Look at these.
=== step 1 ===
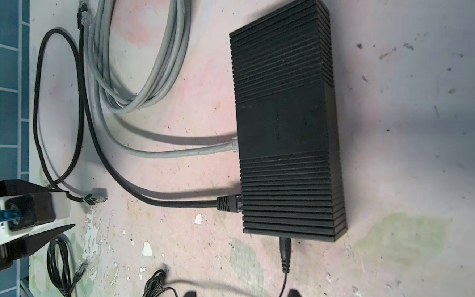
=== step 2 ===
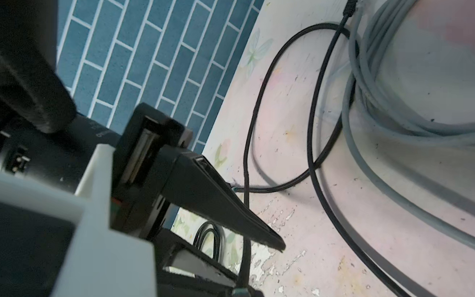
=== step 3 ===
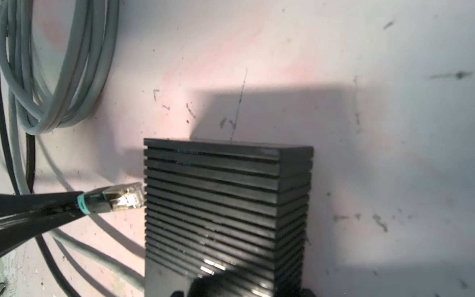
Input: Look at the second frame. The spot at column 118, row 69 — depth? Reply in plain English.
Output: 544 millimeters, roughly.
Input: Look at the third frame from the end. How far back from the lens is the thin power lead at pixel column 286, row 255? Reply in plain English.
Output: Estimated at 167 millimeters.
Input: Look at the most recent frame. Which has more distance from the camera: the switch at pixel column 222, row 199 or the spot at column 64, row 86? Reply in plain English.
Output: The spot at column 64, row 86, it's more distant.
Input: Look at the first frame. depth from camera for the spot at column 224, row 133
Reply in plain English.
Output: Its depth is about 224 millimeters.
